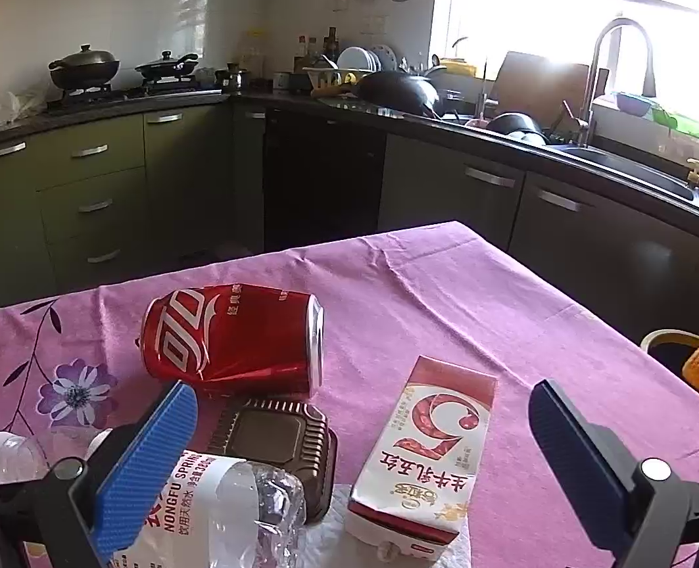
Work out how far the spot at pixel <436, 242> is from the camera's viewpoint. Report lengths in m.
0.438 meters
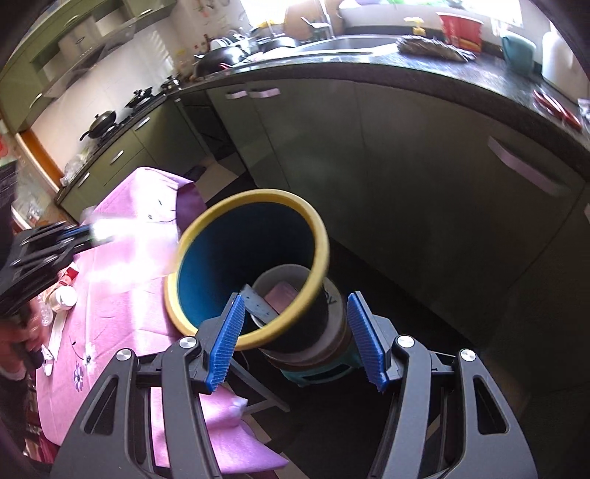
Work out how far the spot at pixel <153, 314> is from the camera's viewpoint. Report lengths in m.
0.246 meters
